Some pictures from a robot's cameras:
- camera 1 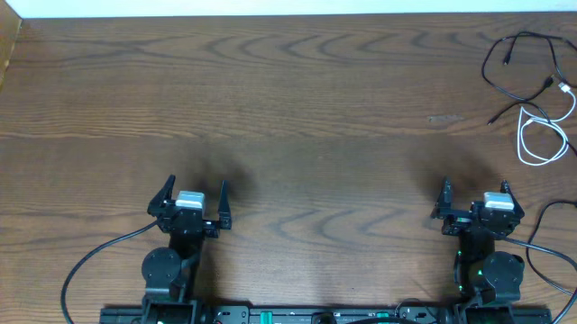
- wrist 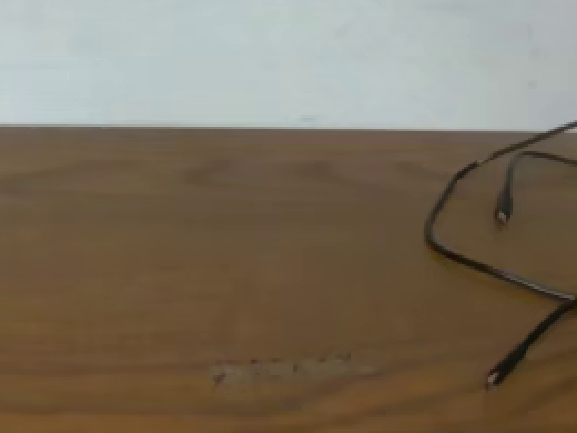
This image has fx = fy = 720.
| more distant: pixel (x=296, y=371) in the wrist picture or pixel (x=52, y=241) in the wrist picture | pixel (x=52, y=241) in the wrist picture |
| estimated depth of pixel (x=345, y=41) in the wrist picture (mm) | 599 |
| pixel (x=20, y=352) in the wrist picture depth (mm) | 365 |
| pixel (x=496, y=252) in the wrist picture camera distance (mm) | 471 |
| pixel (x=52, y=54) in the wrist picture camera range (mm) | 581 |
